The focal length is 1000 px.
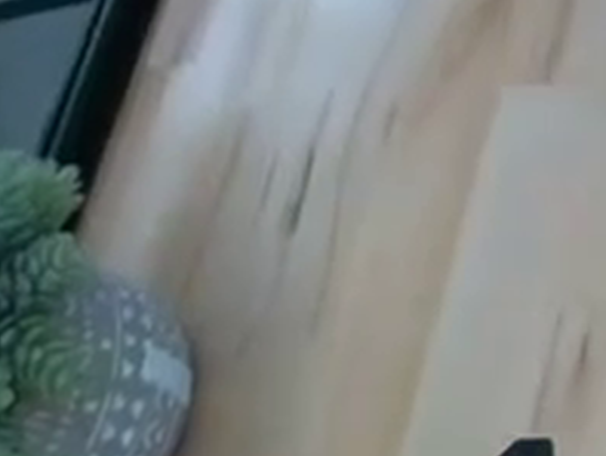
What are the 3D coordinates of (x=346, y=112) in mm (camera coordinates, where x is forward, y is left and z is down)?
(363, -17, -40)

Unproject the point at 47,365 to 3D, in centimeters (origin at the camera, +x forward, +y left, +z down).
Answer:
(29.5, 6.7, 3.8)

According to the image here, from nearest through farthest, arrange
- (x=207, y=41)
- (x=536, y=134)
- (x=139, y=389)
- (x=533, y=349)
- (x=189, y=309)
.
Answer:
(x=533, y=349) → (x=536, y=134) → (x=139, y=389) → (x=189, y=309) → (x=207, y=41)

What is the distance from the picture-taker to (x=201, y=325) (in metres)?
0.376

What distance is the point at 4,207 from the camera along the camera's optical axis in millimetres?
303

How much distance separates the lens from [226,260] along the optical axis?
38.1 centimetres

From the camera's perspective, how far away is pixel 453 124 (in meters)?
0.319

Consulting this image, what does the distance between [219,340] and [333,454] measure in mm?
79

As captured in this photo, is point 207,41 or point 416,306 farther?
point 207,41

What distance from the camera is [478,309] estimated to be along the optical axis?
281 millimetres

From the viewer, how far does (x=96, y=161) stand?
0.477 metres

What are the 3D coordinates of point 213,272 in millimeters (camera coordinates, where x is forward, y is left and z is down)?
(383, 30, 17)

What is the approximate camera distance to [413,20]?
35.5 centimetres

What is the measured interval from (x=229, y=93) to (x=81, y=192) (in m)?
0.093

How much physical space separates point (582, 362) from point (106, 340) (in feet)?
0.507

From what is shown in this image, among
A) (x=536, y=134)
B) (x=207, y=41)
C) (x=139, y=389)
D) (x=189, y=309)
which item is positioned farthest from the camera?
(x=207, y=41)

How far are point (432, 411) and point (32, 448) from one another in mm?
114

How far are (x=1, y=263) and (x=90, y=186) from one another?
17.2 cm

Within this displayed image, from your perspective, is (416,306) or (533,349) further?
(416,306)

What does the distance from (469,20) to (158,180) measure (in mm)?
160

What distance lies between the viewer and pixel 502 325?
272mm

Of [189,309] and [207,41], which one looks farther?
[207,41]

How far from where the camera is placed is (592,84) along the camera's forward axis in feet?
0.924
